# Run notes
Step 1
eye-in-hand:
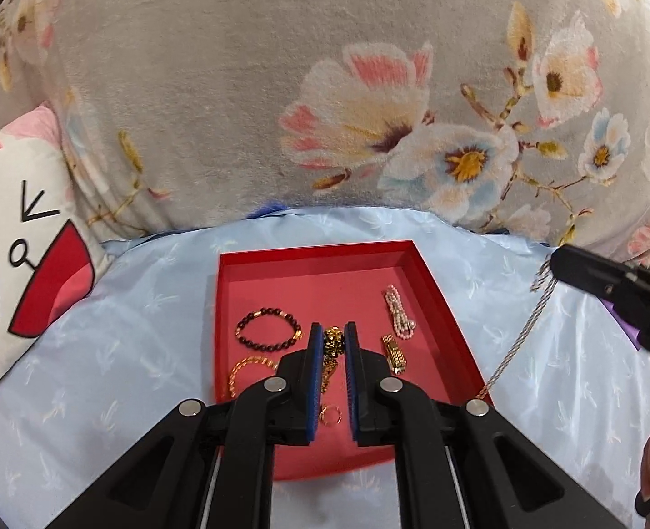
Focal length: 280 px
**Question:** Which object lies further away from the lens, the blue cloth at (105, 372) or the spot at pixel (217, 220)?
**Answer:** The spot at pixel (217, 220).

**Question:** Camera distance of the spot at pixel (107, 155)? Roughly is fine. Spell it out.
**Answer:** Twelve inches.

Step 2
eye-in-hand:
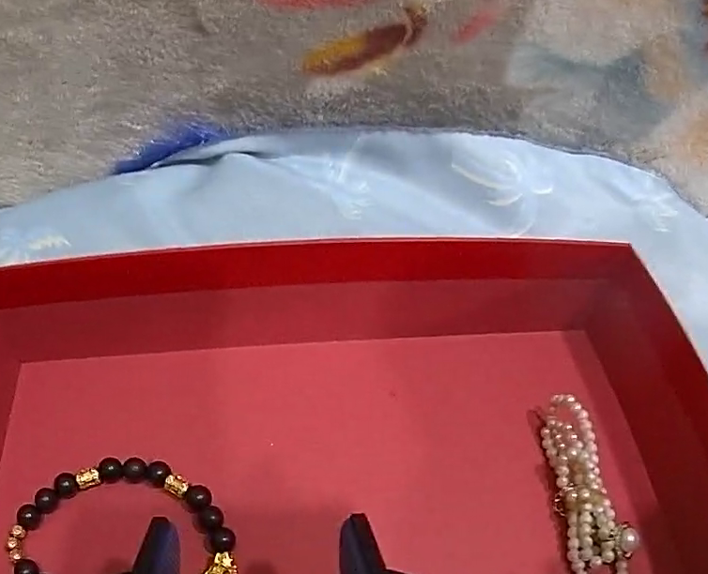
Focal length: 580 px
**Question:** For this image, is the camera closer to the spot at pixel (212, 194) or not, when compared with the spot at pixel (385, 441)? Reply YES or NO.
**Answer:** NO.

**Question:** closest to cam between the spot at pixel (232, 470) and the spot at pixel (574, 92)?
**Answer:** The spot at pixel (232, 470).

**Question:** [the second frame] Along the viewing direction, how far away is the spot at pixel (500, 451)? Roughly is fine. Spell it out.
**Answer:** Eight inches.

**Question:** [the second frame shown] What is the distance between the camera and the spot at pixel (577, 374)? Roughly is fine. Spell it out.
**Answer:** Nine inches.

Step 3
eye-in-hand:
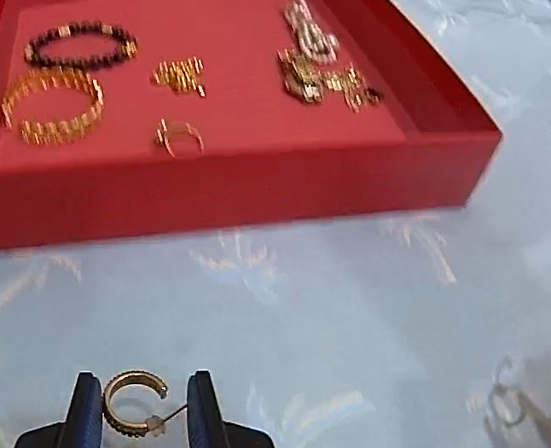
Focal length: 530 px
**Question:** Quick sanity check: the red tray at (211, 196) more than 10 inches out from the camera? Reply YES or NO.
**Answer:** NO.

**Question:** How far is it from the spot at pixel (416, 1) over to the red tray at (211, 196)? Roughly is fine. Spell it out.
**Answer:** Twelve inches.

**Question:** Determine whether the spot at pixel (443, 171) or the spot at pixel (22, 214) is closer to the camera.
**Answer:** The spot at pixel (22, 214).

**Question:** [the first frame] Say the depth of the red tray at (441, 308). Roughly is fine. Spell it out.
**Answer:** Twelve inches.

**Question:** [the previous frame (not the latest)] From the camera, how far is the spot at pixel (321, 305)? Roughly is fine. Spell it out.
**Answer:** Eight inches.

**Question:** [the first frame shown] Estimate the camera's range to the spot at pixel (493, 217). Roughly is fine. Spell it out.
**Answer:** Seventeen inches.

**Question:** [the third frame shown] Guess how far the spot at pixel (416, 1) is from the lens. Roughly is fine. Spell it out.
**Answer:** Sixteen inches.

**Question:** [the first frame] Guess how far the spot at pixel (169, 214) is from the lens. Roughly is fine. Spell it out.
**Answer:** Fifteen inches.

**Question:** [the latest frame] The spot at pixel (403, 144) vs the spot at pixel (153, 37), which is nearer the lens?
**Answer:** The spot at pixel (403, 144).

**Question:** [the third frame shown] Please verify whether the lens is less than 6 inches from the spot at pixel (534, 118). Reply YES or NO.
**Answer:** NO.

